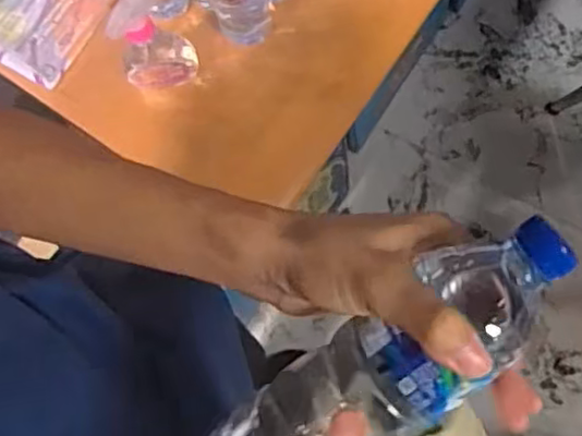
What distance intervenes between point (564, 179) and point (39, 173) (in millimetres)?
1497

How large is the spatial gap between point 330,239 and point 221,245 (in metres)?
0.063

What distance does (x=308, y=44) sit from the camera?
917mm

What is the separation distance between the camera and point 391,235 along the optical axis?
37.6cm

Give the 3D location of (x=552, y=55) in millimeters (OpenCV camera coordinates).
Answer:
(675, -420, 1765)

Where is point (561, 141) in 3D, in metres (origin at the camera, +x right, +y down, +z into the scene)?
(0.668, -0.190, 1.707)

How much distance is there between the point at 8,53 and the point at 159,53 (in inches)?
8.53

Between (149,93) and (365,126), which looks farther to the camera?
(365,126)

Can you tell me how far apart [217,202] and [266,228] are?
0.127 feet

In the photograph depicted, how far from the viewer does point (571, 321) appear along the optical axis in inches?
64.50

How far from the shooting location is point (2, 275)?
501 millimetres

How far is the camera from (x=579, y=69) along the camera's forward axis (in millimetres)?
1739

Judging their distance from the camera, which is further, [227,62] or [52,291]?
[227,62]

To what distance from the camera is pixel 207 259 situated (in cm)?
40.9

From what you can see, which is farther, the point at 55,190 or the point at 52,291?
the point at 52,291

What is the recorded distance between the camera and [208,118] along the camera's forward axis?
92.6cm

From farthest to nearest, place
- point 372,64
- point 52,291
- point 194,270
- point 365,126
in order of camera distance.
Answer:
point 365,126 → point 372,64 → point 52,291 → point 194,270

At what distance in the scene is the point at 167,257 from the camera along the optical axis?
425mm

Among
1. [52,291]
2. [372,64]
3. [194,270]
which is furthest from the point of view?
[372,64]

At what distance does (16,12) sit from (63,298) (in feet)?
2.050

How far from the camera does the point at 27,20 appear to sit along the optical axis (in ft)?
3.204

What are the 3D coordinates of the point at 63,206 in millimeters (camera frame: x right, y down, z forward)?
(-133, -9, 435)
